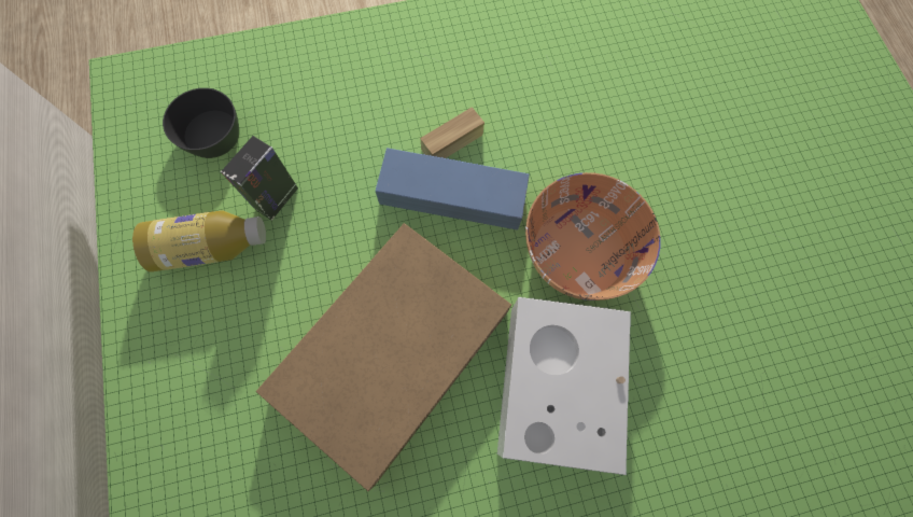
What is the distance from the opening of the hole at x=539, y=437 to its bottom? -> 1.7 cm
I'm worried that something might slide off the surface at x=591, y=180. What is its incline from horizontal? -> 79 deg
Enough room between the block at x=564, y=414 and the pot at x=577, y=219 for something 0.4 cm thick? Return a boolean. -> true
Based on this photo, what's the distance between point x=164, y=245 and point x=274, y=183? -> 12.7 cm
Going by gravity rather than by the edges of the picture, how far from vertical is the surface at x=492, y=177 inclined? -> 90 deg
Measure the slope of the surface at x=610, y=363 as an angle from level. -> 0 deg
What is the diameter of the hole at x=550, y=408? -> 0.8 cm
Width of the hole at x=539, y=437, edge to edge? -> 2.8 cm
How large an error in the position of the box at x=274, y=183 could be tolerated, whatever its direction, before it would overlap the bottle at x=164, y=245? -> 0.7 cm
